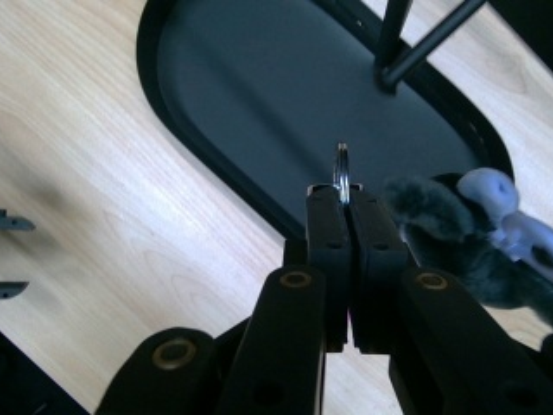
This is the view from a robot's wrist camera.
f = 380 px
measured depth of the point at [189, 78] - 298 millimetres
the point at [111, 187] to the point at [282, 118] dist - 149 millimetres
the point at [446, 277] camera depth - 72 millimetres
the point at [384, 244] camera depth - 79 millimetres
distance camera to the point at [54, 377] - 334 millimetres
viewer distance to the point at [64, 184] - 322 millimetres
